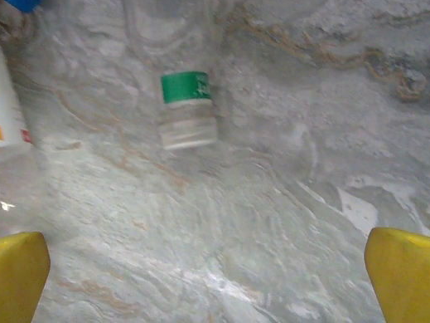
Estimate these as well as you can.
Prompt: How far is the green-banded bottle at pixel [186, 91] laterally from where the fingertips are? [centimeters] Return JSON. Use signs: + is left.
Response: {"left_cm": 1.2}

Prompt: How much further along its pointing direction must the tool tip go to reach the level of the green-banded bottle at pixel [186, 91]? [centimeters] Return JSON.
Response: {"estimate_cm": 13.3}

